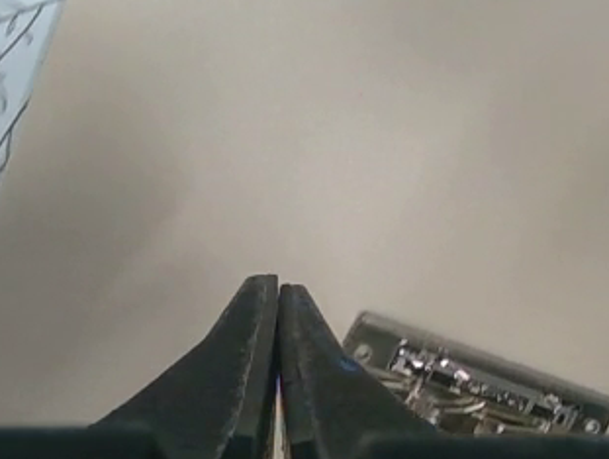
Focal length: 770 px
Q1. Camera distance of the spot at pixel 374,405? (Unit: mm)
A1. Approximately 87 millimeters.

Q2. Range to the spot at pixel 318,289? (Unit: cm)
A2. I'd say 21.8 centimeters.

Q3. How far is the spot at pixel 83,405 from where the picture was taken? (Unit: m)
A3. Depth: 0.209 meters.

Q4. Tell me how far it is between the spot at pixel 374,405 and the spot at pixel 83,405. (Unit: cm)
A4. Looks like 14.3 centimeters.

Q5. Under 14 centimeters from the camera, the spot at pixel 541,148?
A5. No.

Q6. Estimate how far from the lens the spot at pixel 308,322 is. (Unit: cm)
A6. About 11.8 centimeters from the camera.

